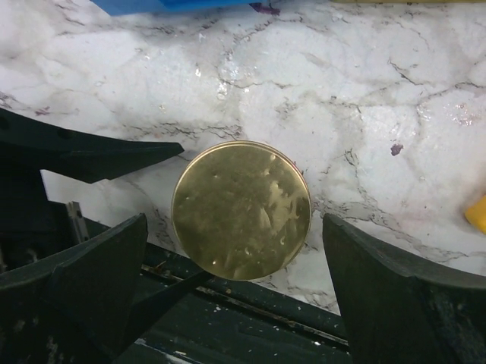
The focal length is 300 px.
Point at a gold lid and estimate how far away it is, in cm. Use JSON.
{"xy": [241, 199], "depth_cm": 17.3}
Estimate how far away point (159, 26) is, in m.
0.232
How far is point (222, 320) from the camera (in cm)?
25.7
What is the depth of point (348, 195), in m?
0.229
